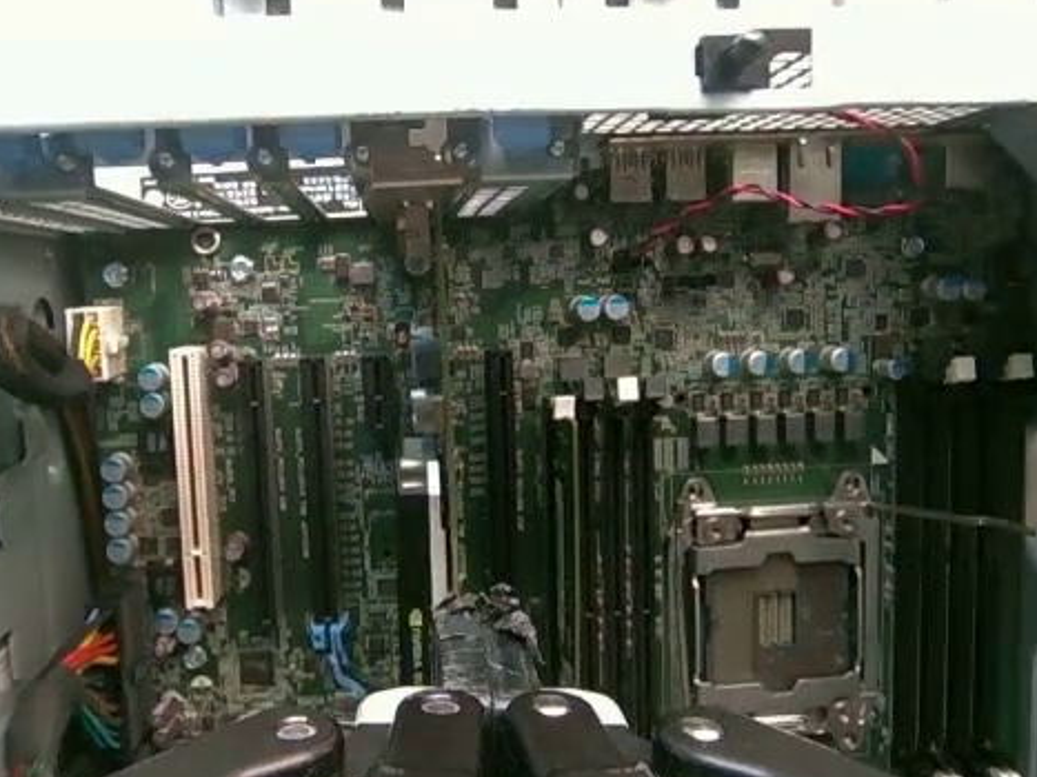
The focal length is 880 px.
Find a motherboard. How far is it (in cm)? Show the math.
Location: (596, 414)
Endpoints: (101, 449), (898, 449)
Apparent span = 898 - 101 = 797 px
Physical span ~ 27.5 cm
Depth = focal length * physical span / apparent span = 880 * 27.5 / 797 = 30.4 cm
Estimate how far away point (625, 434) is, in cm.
29.7
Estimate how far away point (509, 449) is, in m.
0.294
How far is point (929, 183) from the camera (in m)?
0.295
